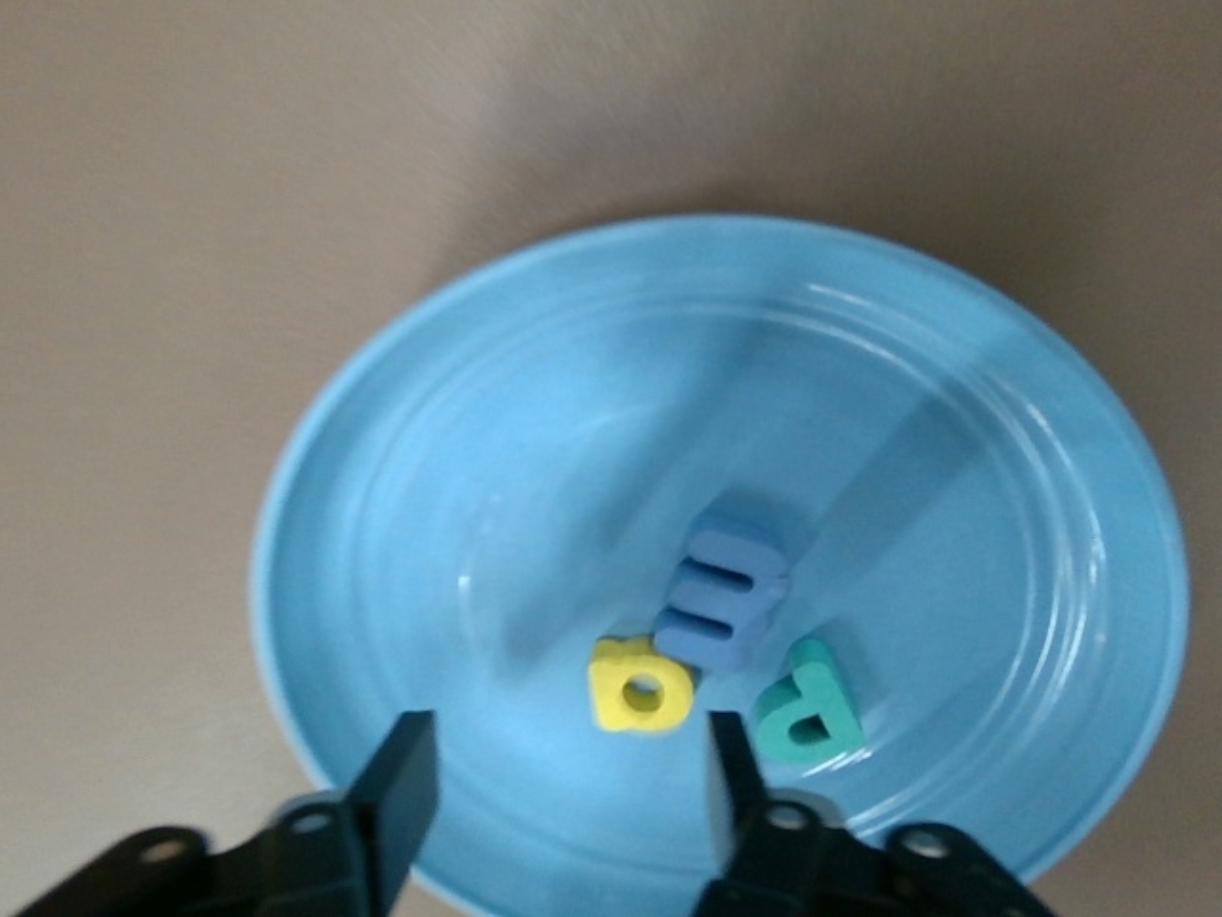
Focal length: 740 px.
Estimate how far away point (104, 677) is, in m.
0.21
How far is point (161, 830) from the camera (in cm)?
10.7
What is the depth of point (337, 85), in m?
0.14
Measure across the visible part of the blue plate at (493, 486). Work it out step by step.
True size ≈ 18.6 cm
Opposite edges: (255, 610), (1173, 513)
Size in pixels = sqrt((1173 - 255)^2 + (610 - 513)^2) = 923 px
